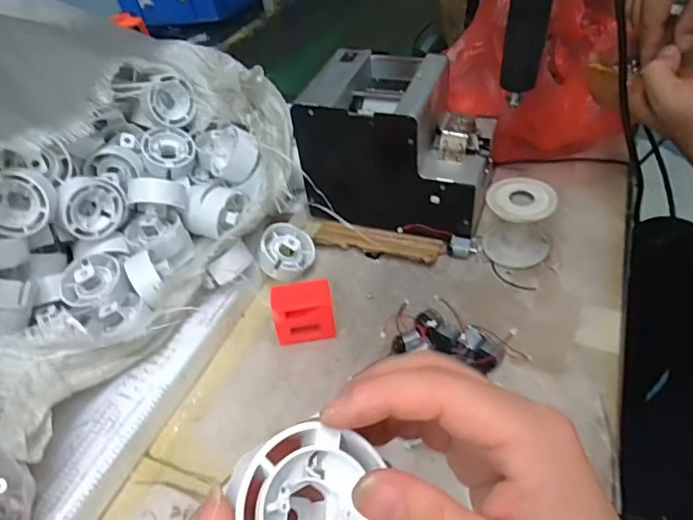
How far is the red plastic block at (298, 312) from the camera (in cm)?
45.4
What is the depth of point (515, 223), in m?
0.46
